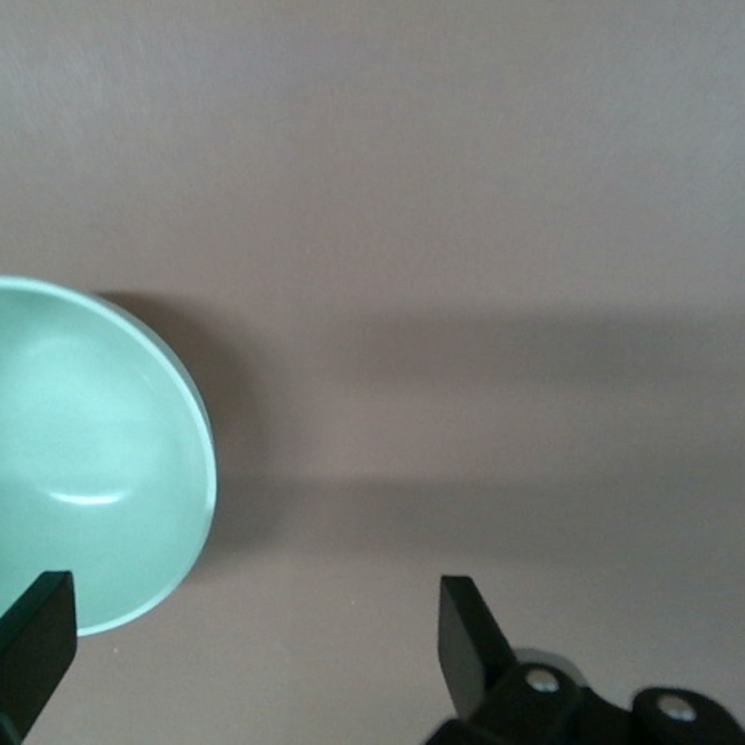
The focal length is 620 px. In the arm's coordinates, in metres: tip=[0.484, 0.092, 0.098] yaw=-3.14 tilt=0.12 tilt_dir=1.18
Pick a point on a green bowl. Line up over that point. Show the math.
Green bowl: pixel (20, 431)
Where the gripper would land: (287, 446)
Error right in the image ~ -0.115 m
Error up in the image ~ 0.007 m
Image right, in the arm's axes = (cos(yaw), sin(yaw)) = (cos(-3.14), sin(-3.14)) = (-1.000, -0.002)
Image up, in the arm's axes = (-sin(yaw), cos(yaw)) = (0.002, -1.000)
Move = error right * image right + error up * image up = -0.115 * (-1.000, -0.002) + 0.007 * (0.002, -1.000) = (0.115, -0.007) m
Target = tip + move = (0.484, 0.092) + (0.115, -0.007) = (0.599, 0.085) m
Length of the move = sqrt(0.115**2 + (-0.007)**2) = 0.115 m
Lined up to begin with (within 0.02 m)? 0.115 >= 0.02, so no
